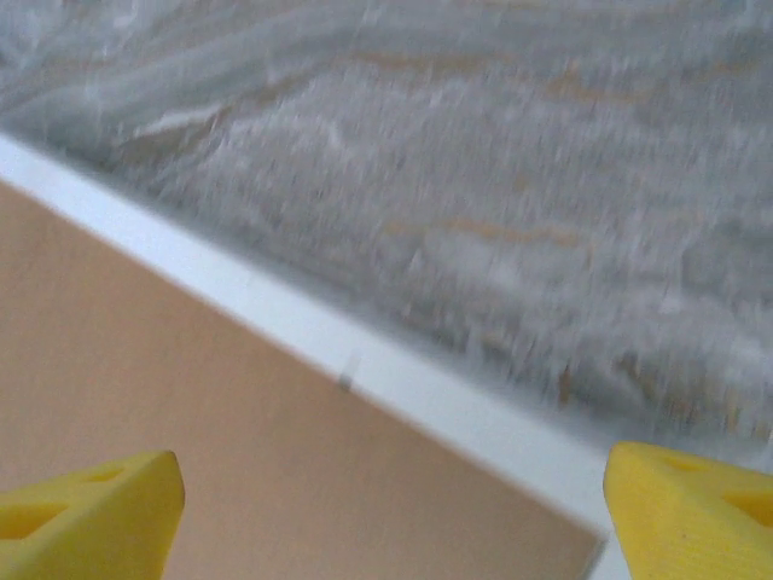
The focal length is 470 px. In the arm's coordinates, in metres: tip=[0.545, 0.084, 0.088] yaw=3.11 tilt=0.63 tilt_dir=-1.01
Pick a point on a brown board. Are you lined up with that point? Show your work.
Brown board: pixel (309, 483)
Where the gripper would land if lowered straight down: (449, 424)
Gap right in the image: about -0.055 m
Gap up in the image: about -0.027 m
Image right, in the arm's axes = (cos(yaw), sin(yaw)) = (cos(3.11), sin(3.11)) = (-1.000, 0.032)
Image up, in the arm's axes = (-sin(yaw), cos(yaw)) = (-0.032, -1.000)
Move = gap right * image right + gap up * image up = -0.055 * (-1.000, 0.032) + (-0.027) * (-0.032, -1.000) = (0.056, 0.025) m
Goal = tip + move = (0.545, 0.084) + (0.056, 0.025) = (0.601, 0.109) m
Length of the move = sqrt(0.056^2 + 0.025^2) = 0.061 m
Lined up (within 0.02 m)? 0.061 >= 0.02, so no
